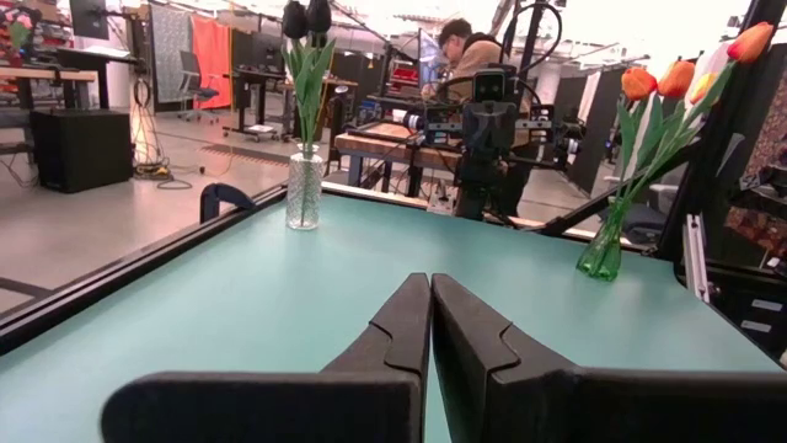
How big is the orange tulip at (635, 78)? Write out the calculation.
True span ~ 4.2 cm
Edge pixels: (630, 67), (645, 96)
Span in pixels = sqrt((645 - 630)**2 + (96 - 67)**2) = 33 px
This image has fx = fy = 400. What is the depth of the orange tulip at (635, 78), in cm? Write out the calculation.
Depth = focal length * true span / span in pixels = 400 * 4.2 / 33 = 50.9 cm
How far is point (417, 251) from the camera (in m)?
0.622
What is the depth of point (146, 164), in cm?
368.4
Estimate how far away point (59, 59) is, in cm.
331.8
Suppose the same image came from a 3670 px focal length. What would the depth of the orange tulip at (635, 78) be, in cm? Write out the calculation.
Depth = focal length * true span / span in pixels = 3670 * 4.2 / 33 = 467.1 cm
